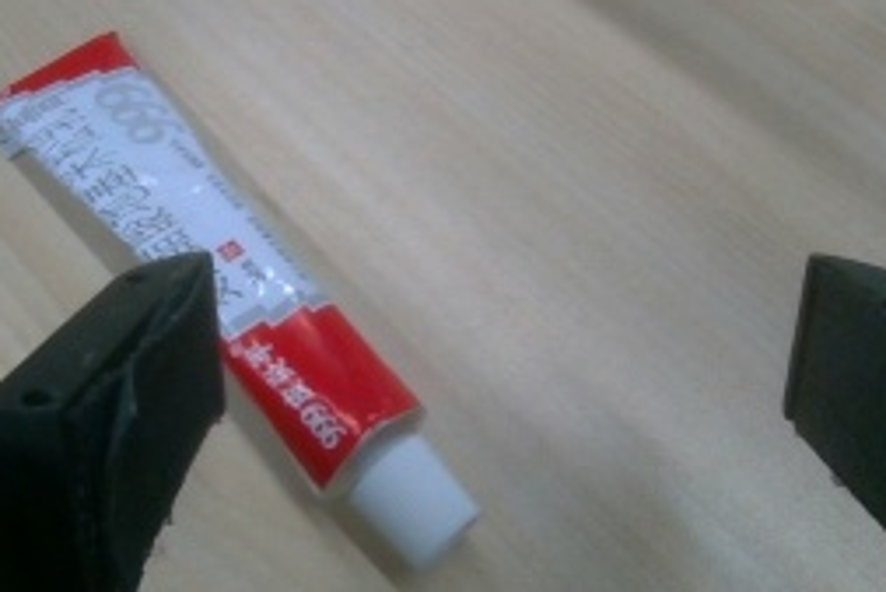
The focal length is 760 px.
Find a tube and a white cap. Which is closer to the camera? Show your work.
Tube: at (85, 113), depth ≈ 14.9 cm
White cap: at (411, 502), depth ≈ 11.3 cm
Depths: 11.3 < 14.9
Closer to the camera: white cap
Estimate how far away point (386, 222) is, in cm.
15.3
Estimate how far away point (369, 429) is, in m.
0.113
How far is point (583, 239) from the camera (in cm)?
15.2
